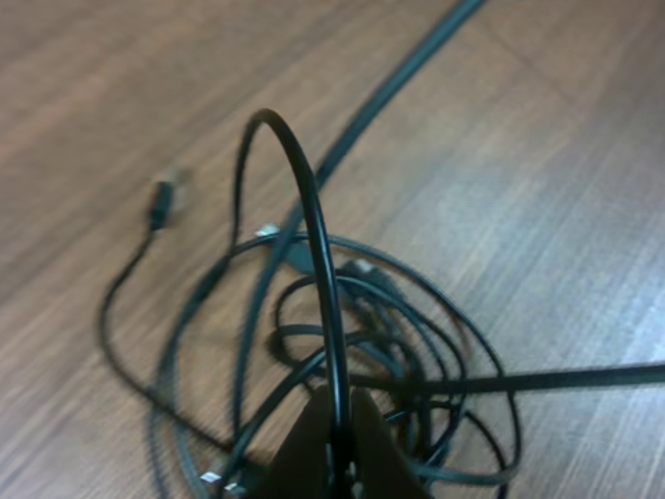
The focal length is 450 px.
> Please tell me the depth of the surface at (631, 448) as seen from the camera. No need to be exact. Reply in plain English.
About 208 mm.
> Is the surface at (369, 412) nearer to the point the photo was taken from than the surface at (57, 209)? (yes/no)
yes
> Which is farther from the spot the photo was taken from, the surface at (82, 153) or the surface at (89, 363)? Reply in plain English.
the surface at (82, 153)
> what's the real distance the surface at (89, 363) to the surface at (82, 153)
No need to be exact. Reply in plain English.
Best guess: 99 mm.
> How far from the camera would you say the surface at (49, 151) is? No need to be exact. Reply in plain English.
Somewhere near 212 mm.
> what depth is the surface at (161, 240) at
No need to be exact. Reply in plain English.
About 207 mm from the camera.
